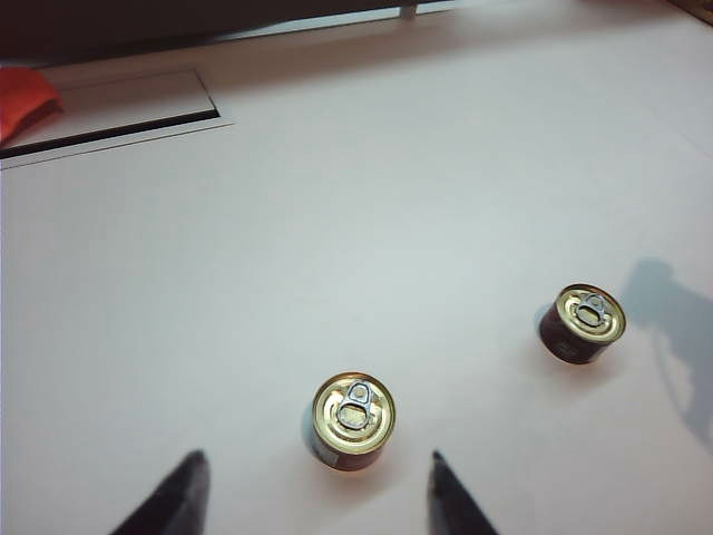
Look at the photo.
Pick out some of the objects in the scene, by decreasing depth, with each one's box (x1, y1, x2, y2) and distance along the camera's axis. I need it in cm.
red fabric object: [0, 67, 61, 147]; 50.1 cm
small tin can: [539, 283, 626, 364]; 39.9 cm
small tin can: [311, 372, 395, 471]; 31.8 cm

